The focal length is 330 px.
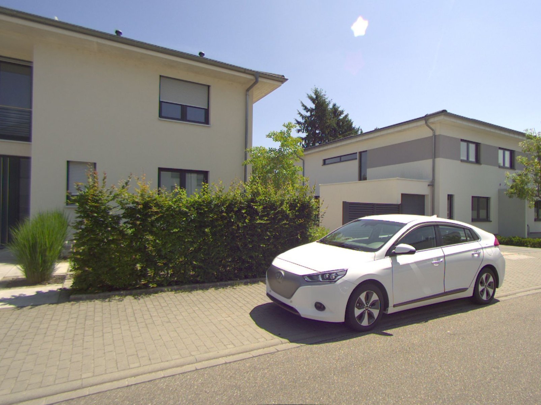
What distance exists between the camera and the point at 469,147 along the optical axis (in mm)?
19414

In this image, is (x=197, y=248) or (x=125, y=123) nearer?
(x=197, y=248)

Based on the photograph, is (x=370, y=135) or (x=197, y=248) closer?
(x=197, y=248)

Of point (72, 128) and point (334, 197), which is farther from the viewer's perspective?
point (334, 197)

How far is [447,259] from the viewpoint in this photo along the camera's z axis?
5.02 meters

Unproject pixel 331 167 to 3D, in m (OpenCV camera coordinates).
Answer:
(4.69, -2.61, 25.24)

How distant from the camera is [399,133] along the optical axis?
19.6m

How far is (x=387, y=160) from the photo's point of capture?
20299mm

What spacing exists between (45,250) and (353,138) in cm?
1910

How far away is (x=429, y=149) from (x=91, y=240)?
16.9 m

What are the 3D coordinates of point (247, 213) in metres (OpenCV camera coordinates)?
(-0.48, 0.24, 7.31)

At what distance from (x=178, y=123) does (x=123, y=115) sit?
5.26 ft

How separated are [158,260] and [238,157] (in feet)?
21.2

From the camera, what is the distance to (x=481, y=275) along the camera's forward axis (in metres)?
5.43

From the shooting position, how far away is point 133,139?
10526mm

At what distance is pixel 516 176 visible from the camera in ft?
58.6

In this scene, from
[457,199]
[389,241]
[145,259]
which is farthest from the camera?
[457,199]

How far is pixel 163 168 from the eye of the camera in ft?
36.5

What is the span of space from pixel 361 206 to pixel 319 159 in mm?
12258

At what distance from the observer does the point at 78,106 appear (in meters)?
9.93

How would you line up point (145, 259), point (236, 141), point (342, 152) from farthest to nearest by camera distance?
point (342, 152)
point (236, 141)
point (145, 259)

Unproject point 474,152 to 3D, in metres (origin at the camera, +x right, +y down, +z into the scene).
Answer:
(12.33, -2.90, 19.28)

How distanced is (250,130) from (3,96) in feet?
23.9
